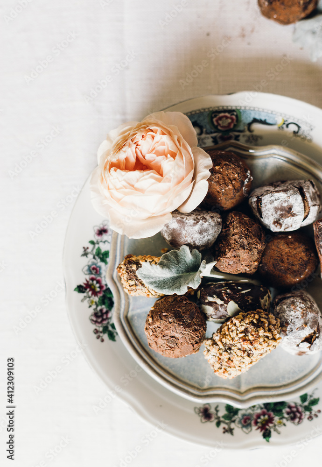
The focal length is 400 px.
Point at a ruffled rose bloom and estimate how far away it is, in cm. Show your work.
Pixel: (149, 173)
Opposite edges: (110, 225), (191, 124)
Span in the image = √((191 - 110)² + (225 - 124)²) = 129 px
Physical span ≈ 7.6 cm
Distance from the camera = focal length × physical span / span in the image = 400 × 7.6 / 129 = 23.6 cm
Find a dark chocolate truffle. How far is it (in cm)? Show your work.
Pixel: (231, 299)
Opposite edges: (199, 301), (269, 296)
Span in the image = √((269 - 199)² + (301 - 296)²) = 70 px
Physical span ≈ 4.5 cm
Distance from the camera = focal length × physical span / span in the image = 400 × 4.5 / 70 = 25.7 cm
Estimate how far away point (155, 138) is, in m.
0.231
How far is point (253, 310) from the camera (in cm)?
24.9
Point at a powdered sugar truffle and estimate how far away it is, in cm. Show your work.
Pixel: (286, 204)
Opposite edges: (252, 208), (319, 201)
Span in the image = √((319 - 252)² + (208 - 201)²) = 67 px
Physical span ≈ 4.3 cm
Distance from the camera = focal length × physical span / span in the image = 400 × 4.3 / 67 = 25.7 cm
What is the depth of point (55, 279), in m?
0.326
